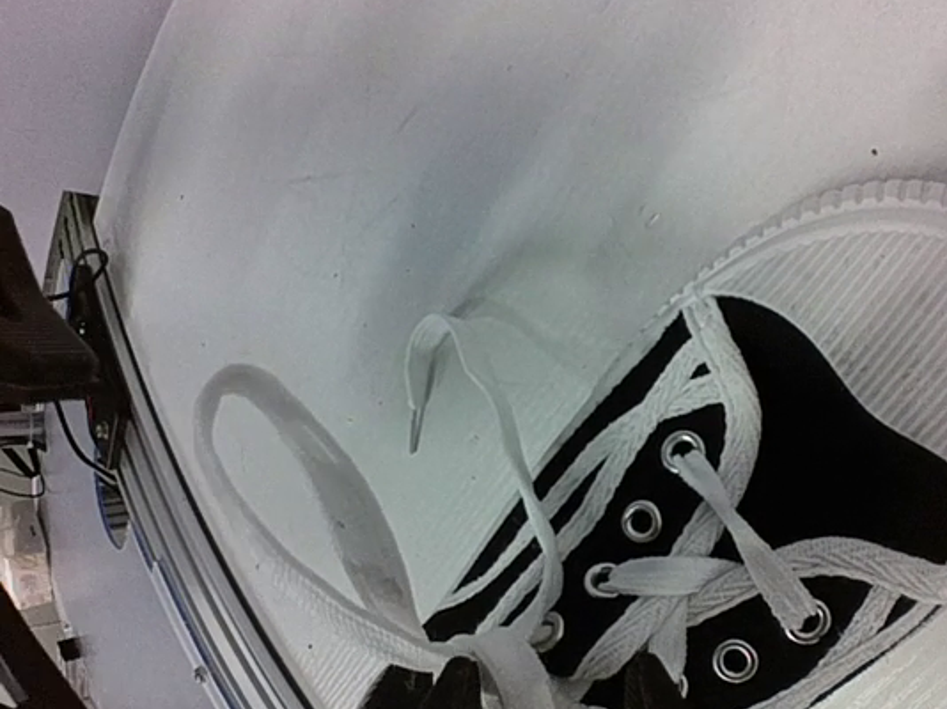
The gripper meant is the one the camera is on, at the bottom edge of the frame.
Is the shoe near (829, 431) less than 10 centimetres from the gripper's fingertips? Write 1 for yes and 0 for no. 1
